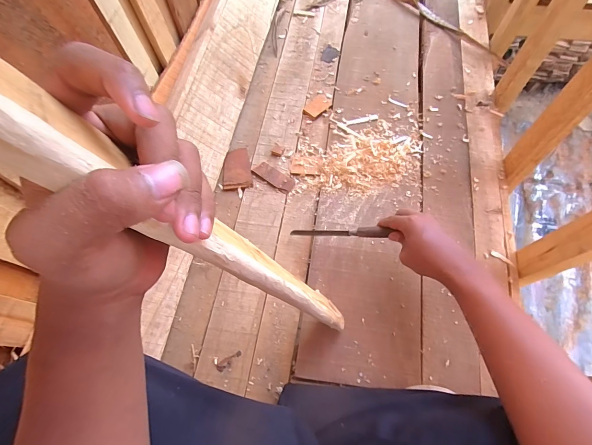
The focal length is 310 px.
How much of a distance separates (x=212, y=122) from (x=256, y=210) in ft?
0.70

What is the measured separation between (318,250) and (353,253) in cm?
6.4

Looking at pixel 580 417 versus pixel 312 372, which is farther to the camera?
pixel 312 372

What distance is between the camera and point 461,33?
2.631 feet

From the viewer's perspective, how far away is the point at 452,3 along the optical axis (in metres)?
0.88

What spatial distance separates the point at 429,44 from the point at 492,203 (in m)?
0.46

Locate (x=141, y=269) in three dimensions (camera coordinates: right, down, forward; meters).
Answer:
(-0.087, 0.026, 0.177)

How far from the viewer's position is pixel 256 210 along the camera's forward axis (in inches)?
24.43

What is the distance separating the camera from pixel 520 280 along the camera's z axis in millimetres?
550

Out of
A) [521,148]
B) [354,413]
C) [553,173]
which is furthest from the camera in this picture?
[553,173]

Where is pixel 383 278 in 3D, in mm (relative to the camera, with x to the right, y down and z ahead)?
(154, 99, 555)

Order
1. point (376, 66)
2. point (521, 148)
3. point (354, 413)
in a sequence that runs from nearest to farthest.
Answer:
point (354, 413), point (521, 148), point (376, 66)

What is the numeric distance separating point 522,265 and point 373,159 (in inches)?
12.85

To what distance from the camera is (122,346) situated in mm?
196

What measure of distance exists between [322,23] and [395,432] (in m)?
0.93

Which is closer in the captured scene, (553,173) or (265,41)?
(265,41)

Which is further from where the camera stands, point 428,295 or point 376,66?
point 376,66

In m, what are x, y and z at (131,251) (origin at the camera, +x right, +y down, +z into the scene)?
(-0.082, 0.015, 0.158)

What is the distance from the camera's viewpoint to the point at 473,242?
0.57 meters

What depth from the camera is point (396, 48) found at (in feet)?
2.64

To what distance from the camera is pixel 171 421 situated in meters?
0.29

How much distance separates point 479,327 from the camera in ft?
1.15

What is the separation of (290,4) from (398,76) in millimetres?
392
